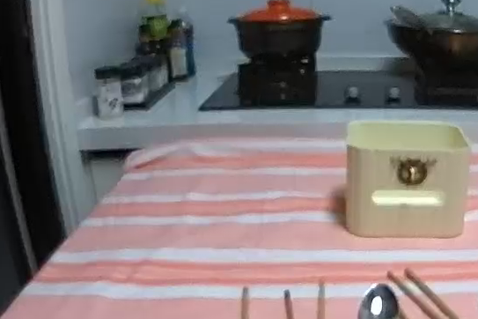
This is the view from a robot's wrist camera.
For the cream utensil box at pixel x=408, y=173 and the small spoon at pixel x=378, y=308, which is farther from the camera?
the cream utensil box
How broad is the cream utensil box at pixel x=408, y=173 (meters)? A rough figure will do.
about 0.16 meters
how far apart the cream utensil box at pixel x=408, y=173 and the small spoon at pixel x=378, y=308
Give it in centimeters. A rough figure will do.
about 21 centimeters
